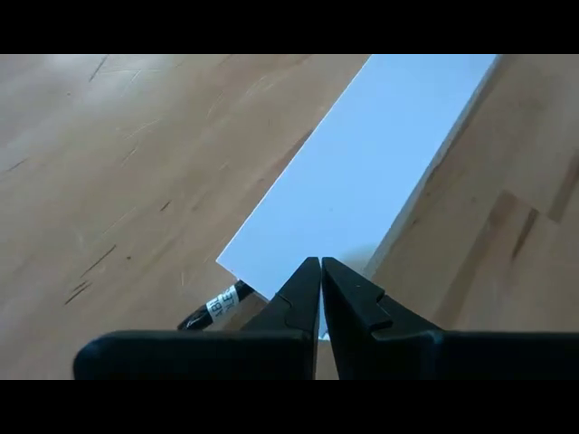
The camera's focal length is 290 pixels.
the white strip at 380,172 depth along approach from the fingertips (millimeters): 36
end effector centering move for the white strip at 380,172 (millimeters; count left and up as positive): [-30, 30]
